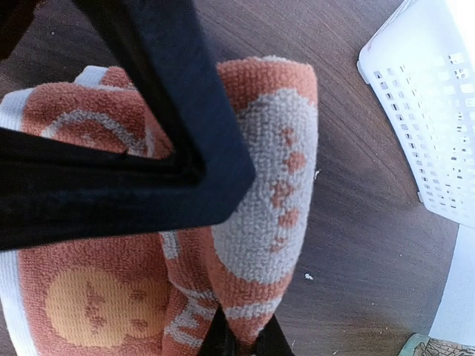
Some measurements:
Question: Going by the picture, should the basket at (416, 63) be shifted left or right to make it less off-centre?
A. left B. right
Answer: A

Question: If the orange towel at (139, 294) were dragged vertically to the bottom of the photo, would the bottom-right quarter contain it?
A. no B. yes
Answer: A

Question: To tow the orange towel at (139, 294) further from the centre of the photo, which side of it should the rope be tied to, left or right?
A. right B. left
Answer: B

